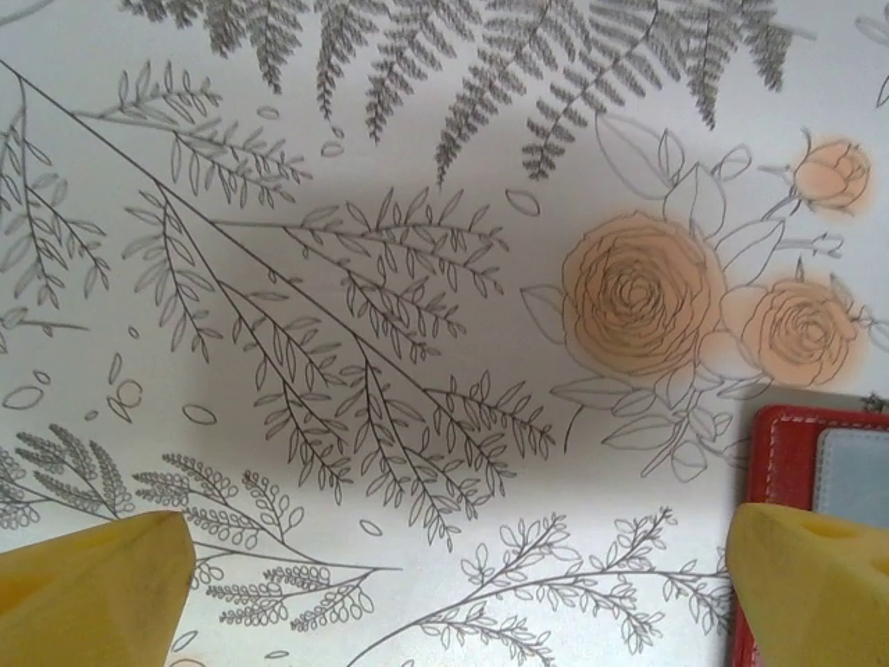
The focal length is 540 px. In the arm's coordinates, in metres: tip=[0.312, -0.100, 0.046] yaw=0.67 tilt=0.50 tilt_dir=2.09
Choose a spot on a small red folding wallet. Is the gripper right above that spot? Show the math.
Small red folding wallet: at (785, 430)
Spot straight below the gripper: (447, 486)
Offset right in the image ≈ 0.080 m
Offset up in the image ≈ 0.012 m
Image right, in the arm's axes = (cos(yaw), sin(yaw)) = (cos(0.67), sin(0.67)) = (0.784, 0.621)
Image up, in the arm's axes = (-sin(yaw), cos(yaw)) = (-0.621, 0.784)
Move = offset right × image right + offset up × image up = 0.080 × (0.784, 0.621) + 0.012 × (-0.621, 0.784) = (0.055, 0.059) m
Target = tip + move = (0.312, -0.100) + (0.055, 0.059) = (0.367, -0.041) m
Distance to move = √(0.055² + 0.059²) = 0.081 m
Lined up (within 0.02 m)? 0.081 ≥ 0.02, so no
